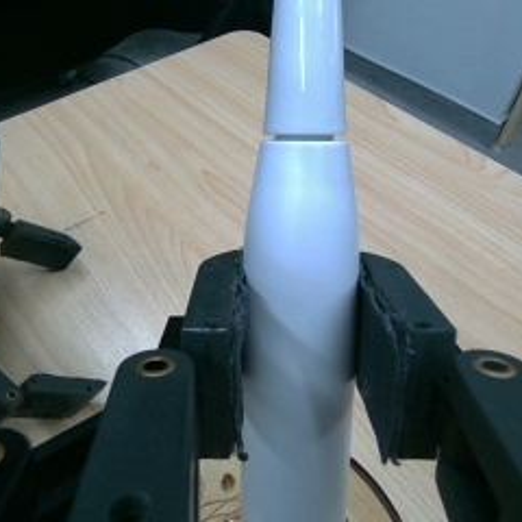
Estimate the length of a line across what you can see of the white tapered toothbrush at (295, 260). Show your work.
Actual size: about 2.2 cm
Endpoints: (244, 259), (359, 262)
Size in the image = sqrt((359 - 244)^2 + (262 - 259)^2) = 115 px
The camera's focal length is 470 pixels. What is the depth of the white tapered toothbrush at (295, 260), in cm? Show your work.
Distance = focal length * actual size / size in the image = 470 * 2.2 / 115 = 9.0 cm
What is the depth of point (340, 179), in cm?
8.4
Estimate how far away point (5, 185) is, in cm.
34.8
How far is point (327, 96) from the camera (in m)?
0.082
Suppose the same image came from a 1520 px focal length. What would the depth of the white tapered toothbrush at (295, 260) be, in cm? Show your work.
Distance = focal length * actual size / size in the image = 1520 * 2.2 / 115 = 29.1 cm
